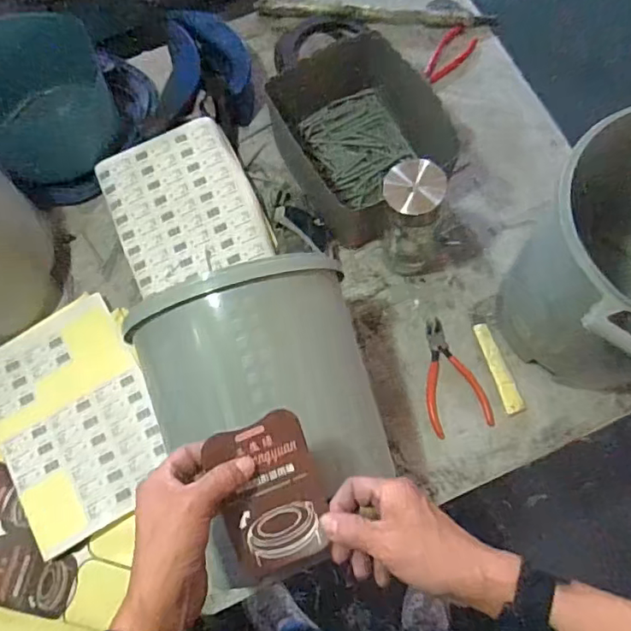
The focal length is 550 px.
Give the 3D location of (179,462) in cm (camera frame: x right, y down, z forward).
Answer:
(-9.7, 10.4, 39.0)

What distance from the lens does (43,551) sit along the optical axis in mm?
620

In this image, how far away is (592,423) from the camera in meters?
0.670

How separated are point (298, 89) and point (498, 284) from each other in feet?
1.257

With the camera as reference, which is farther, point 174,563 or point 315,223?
point 315,223

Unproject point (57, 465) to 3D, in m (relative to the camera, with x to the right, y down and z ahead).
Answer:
(-0.305, 0.177, 0.650)

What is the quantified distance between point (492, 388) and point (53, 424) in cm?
54.8

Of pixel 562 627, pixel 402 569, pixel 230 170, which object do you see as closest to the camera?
pixel 562 627

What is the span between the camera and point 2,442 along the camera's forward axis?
676 millimetres

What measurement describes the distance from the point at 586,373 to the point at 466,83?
47.0 cm

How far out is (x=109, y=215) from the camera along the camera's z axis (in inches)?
30.95

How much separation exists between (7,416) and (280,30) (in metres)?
0.708

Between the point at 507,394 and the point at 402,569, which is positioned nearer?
the point at 402,569

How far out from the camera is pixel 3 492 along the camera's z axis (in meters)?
0.647

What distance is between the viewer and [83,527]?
0.627 m

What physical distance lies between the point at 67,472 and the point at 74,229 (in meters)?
0.345

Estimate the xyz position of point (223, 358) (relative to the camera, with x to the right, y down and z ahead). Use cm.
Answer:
(-8.0, 3.8, 48.1)

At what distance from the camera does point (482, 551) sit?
13.69 inches

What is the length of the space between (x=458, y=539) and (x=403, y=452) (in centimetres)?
32.4

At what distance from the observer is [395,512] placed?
1.213 ft

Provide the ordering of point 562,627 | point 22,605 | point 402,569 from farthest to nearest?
point 22,605 > point 402,569 > point 562,627

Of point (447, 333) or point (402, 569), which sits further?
point (447, 333)

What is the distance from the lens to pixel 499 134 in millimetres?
824
